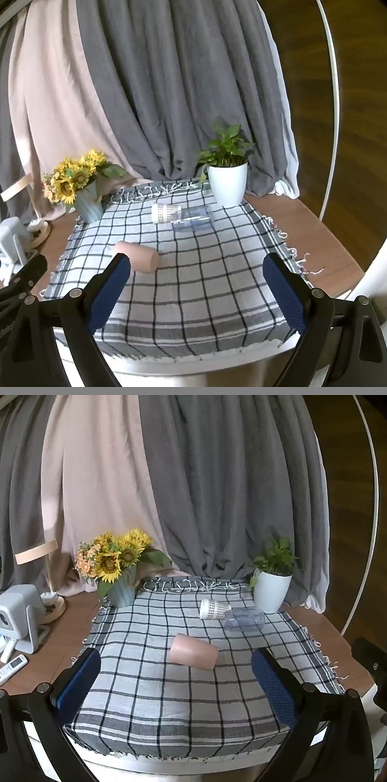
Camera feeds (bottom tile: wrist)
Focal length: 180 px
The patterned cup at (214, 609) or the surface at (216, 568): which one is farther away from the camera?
The surface at (216, 568)
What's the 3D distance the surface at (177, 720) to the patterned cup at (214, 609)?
About 13.6 in
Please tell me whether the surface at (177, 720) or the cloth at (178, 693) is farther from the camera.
The cloth at (178, 693)
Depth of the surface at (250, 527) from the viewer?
About 26.7 in
